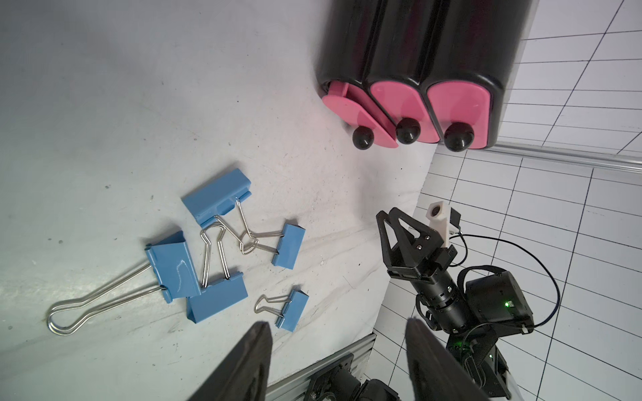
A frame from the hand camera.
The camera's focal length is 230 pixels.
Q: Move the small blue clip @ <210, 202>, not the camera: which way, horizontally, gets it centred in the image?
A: Right
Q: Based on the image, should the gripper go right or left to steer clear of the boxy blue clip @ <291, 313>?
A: Right
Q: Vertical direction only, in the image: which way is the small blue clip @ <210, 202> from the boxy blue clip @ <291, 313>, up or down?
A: Up
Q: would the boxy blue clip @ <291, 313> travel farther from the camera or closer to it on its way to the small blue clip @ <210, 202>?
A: Closer
